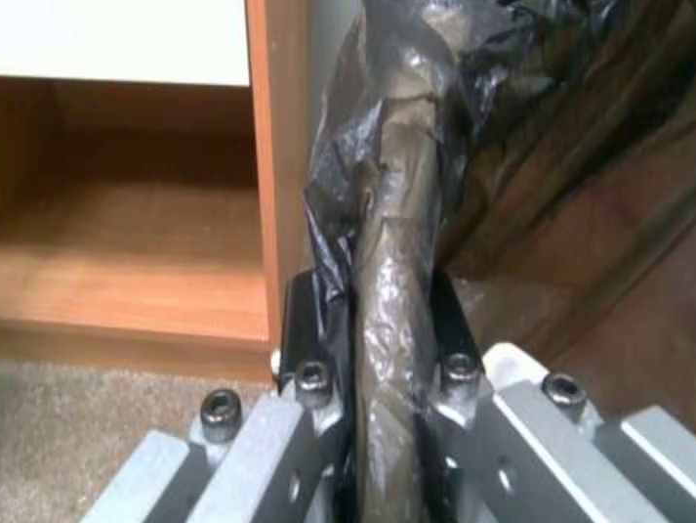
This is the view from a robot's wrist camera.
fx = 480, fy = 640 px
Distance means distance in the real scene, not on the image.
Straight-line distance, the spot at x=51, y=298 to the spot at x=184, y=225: fifteen centimetres.
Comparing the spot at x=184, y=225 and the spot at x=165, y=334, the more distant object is the spot at x=184, y=225.
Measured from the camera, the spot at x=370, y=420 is ten centimetres away.
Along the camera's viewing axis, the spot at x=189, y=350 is fifty centimetres out.
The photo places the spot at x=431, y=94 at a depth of thirteen centimetres.
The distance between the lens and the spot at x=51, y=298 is forty-nine centimetres.
